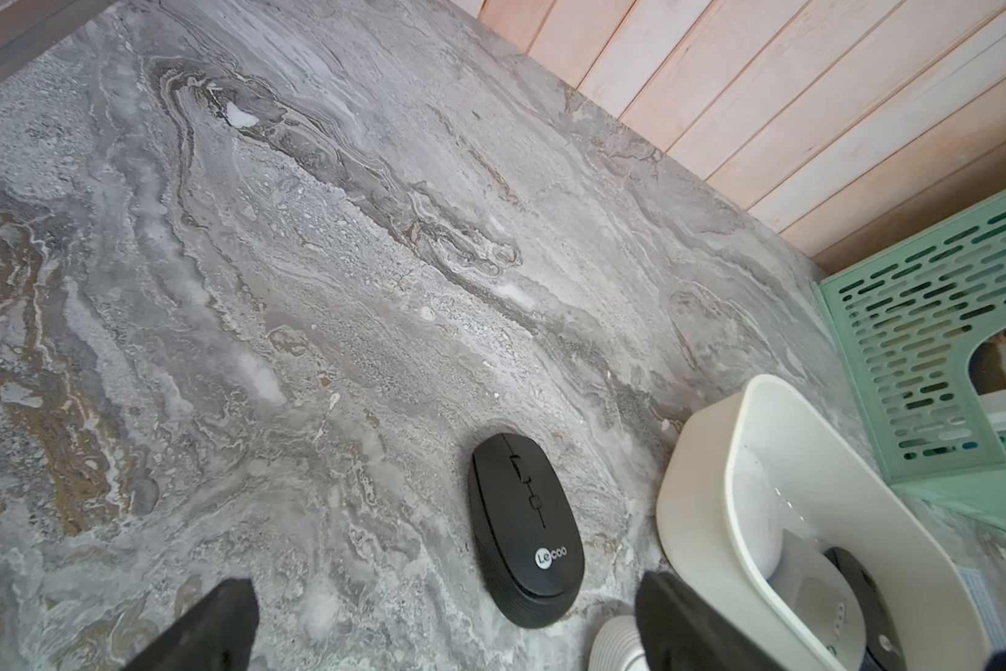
Input: What's the minimum gripper opening that fits around the black mouse at pixel 528,542? Answer in a sentence.
Output: Width-wise, the black mouse at pixel 528,542 comes in at 5.6 centimetres.
